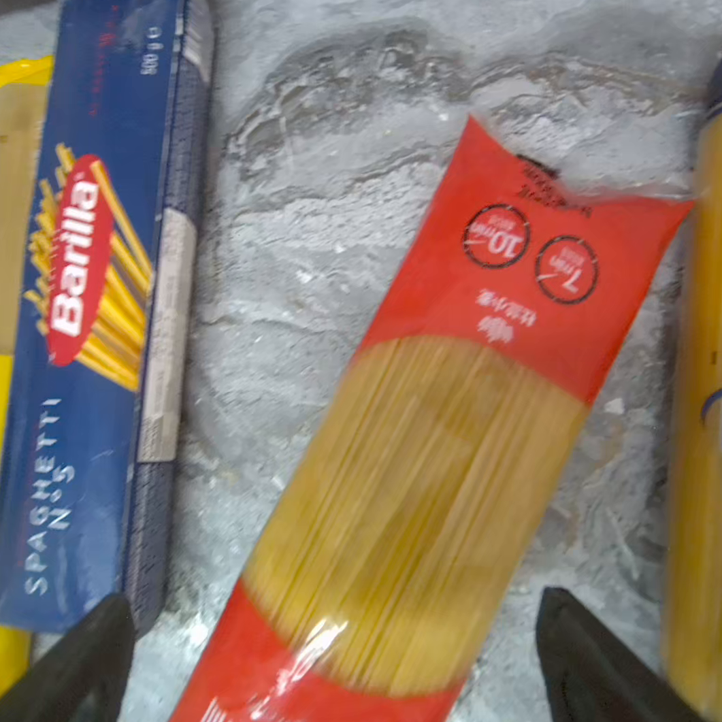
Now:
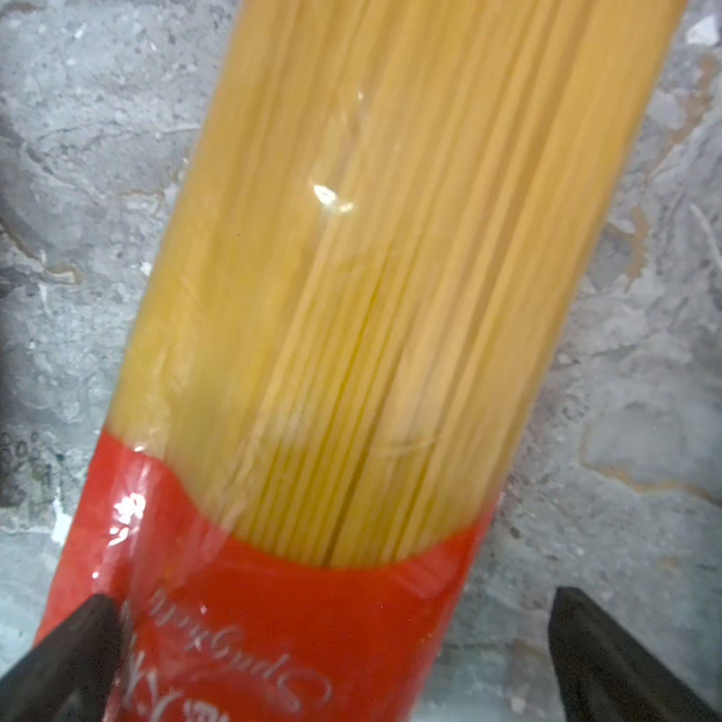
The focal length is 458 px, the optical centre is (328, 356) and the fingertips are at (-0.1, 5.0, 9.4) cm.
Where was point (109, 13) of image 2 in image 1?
[275, 332]
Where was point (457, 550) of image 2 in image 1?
[438, 699]
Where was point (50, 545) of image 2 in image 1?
[190, 645]
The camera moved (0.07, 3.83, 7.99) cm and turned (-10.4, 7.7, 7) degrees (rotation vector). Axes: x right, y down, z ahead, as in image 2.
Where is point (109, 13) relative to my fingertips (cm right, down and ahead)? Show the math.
In image 1: (275, 332)
Lens distortion: small
With the camera's turn undone = (275, 332) rotated by (10.4, -7.7, -7) degrees = (201, 256)
Parallax in y = 256 − 13 = 243 px
Pixels from centre = 256 − 356 = -100 px
Depth = (focal length × move down − pixels from centre × move ahead) ÷ parallax = (458 × 3.83 − (-100) × 7.99) ÷ 243 = (1754.14 − (-799)) ÷ 243 = 2553.14 ÷ 243 = 10.5 cm
Right of the camera ≈ -5.0 cm
Down from the camera ≈ -7.4 cm
Offset = (right, down, depth) − fingertips = (-5.0, -7.4, 10.5) − (-0.1, 5.0, 9.4) = (-4.9, -12.4, 1.1) cm
If I closed now, would that point be between the fingertips? no
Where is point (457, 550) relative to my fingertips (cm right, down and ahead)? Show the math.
In image 1: (438, 699)
Lens distortion: small
With the camera's turn undone = (438, 699) rotated by (10.4, -7.7, -7) degrees = (398, 567)
Parallax in x = 398 − 457 = -59 px
Pixels from centre = 398 − 328 = 70 px
Depth = (focal length × move right − pixels from centre × move ahead) ÷ parallax = (458 × 0.07 − 70 × 7.99) ÷ (-59) = (32.06 − 559.3) ÷ (-59) = -527.24 ÷ (-59) = 8.9 cm
Right of the camera ≈ 2.5 cm
Down from the camera ≈ 3.6 cm
Offset = (right, down, depth) − fingertips = (2.5, 3.6, 8.9) − (-0.1, 5.0, 9.4) = (2.6, -1.4, -0.5) cm
If I closed now, would that point be between the fingertips? maybe
